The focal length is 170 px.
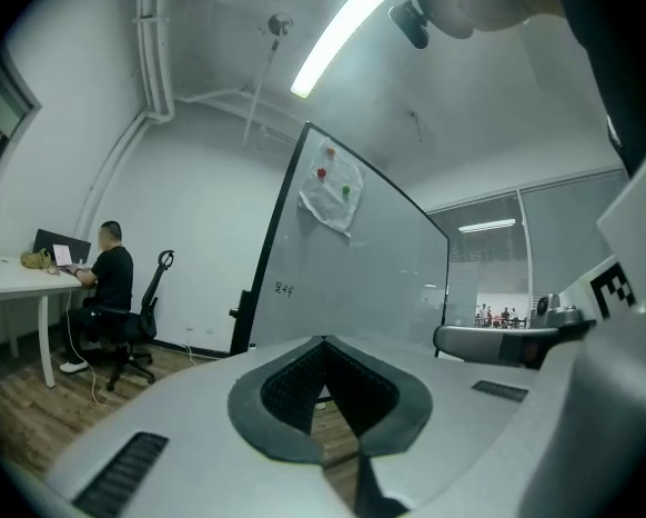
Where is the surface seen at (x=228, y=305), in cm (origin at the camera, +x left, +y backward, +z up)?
(119.8, -192.8, -58.6)

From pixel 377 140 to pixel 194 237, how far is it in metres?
2.984

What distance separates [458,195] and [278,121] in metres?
2.650

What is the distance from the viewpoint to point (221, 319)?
1.872 metres

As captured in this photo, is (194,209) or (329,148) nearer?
(329,148)

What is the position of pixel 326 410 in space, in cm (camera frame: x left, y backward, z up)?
(-1.5, -62.3, -70.2)

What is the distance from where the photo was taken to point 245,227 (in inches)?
81.69

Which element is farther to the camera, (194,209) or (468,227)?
(194,209)

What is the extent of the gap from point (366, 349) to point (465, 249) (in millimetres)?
2002

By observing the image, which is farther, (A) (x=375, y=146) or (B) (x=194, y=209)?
(A) (x=375, y=146)

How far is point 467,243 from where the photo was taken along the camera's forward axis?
1.429 metres

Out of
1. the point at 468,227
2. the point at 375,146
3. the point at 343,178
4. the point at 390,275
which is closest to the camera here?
the point at 343,178

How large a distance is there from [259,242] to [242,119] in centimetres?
198.3

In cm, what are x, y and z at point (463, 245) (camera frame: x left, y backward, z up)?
(-148.9, -146.2, 14.1)

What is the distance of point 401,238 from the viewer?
2.270ft

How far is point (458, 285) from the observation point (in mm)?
1415

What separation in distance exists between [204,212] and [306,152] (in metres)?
1.964

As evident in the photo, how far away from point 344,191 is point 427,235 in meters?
0.617

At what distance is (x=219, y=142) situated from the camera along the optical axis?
1842 millimetres

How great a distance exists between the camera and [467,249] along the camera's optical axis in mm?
1419

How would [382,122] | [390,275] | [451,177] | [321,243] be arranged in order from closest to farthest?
[321,243]
[390,275]
[451,177]
[382,122]

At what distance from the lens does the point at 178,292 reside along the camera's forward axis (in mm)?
1612

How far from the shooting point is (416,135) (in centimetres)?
198.7
